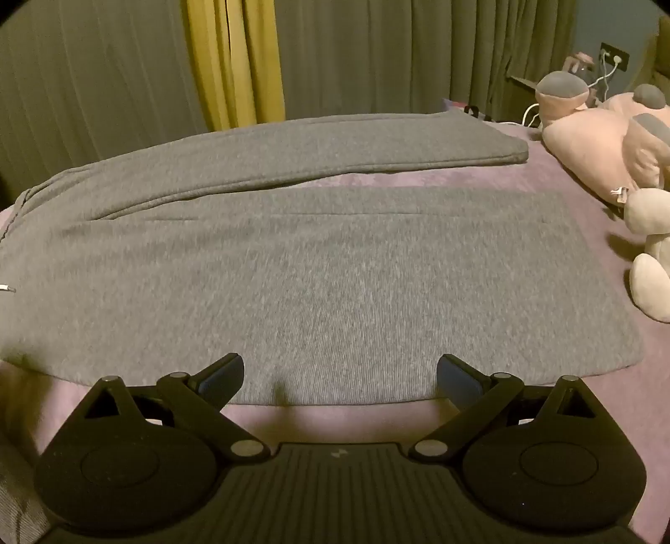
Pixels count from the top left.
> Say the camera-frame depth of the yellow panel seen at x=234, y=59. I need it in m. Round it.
about 0.93 m
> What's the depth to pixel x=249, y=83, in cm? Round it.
about 104 cm
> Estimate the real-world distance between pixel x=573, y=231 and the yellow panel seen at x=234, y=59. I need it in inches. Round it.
about 50 in
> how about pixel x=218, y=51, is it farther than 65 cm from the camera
yes
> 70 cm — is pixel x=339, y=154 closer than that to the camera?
yes
